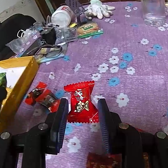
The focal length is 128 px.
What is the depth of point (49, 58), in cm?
37.2
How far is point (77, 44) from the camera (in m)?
0.383
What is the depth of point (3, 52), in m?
1.121
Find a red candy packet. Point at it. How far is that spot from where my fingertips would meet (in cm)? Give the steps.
Where the fingertips would meet: pixel (82, 104), depth: about 12.9 cm
Red candy packet: pixel (82, 103), depth: about 11.8 cm
Ahead = object depth - fingertip depth = 11.8 - 12.9 = -1.1 cm
Right of the fingertips: about -0.1 cm
Down from the fingertips: about -0.4 cm
Distance = sqrt(ahead^2 + right^2 + down^2) = sqrt((-1.1)^2 + (-0.1)^2 + (-0.4)^2) = 1.2 cm
